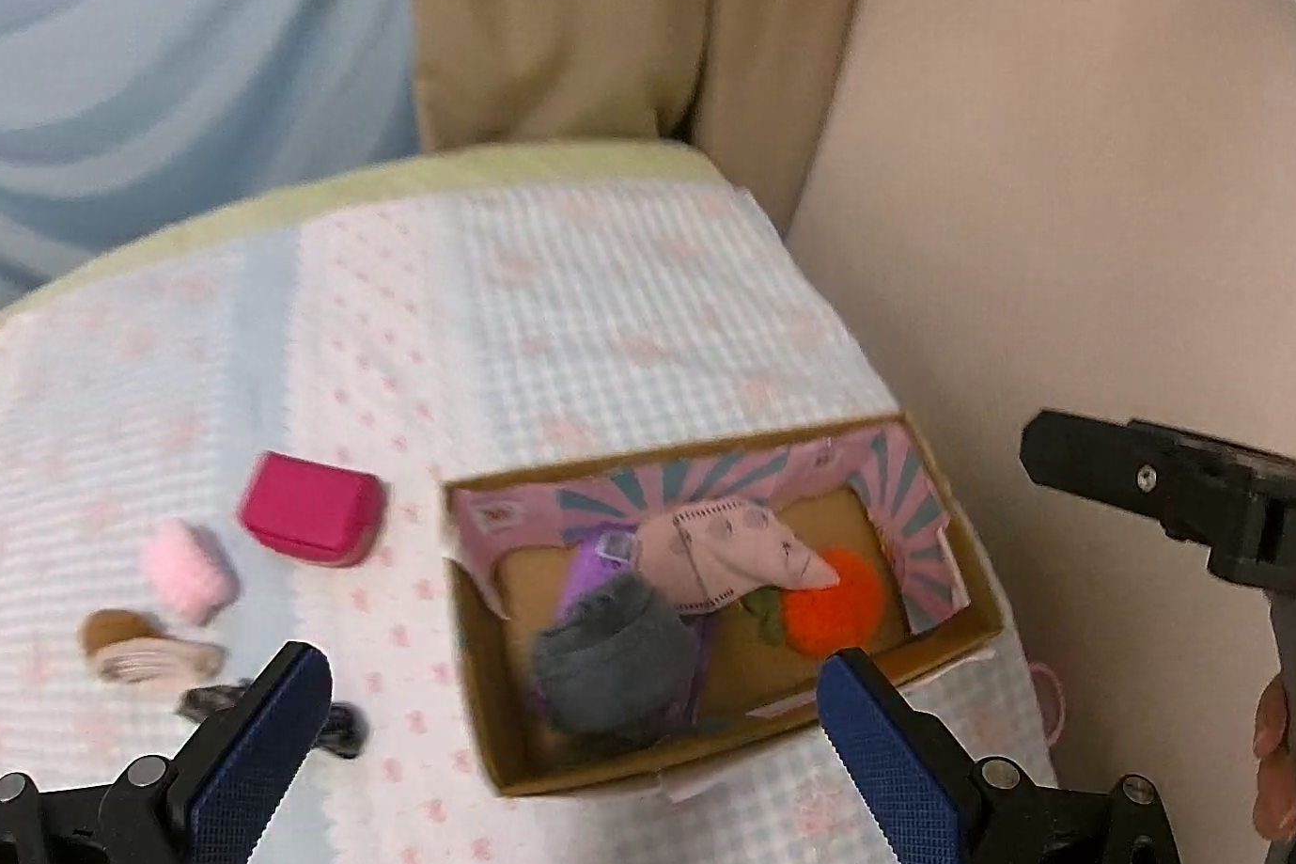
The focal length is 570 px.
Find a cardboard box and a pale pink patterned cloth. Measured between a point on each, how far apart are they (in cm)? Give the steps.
Cardboard box: pixel (726, 756), depth ≈ 26.3 cm
Pale pink patterned cloth: pixel (718, 550), depth ≈ 36.4 cm
Gap in the image plane ≈ 9.9 cm
Depth gap = 36.4 - 26.3 = 10.1 cm
Straight-line distance = sqrt(gap in the image plane^2 + depth gap^2) = sqrt(9.9^2 + 10.1^2) = 14.1 cm
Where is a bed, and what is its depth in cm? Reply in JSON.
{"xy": [481, 306], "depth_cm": 53.7}
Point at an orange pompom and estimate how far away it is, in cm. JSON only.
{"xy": [835, 611], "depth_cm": 34.5}
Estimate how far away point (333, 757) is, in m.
0.346
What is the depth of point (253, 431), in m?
0.462
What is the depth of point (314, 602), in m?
0.397
